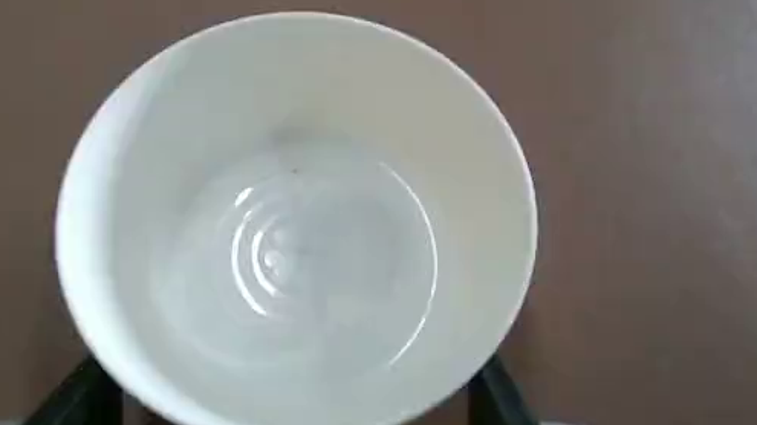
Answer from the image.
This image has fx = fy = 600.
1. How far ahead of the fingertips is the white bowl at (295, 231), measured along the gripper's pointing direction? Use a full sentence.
Measured along the approach axis, the fingertips are short of the white bowl at (295, 231) by 33mm.
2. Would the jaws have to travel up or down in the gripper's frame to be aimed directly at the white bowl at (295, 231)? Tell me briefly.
Go up.
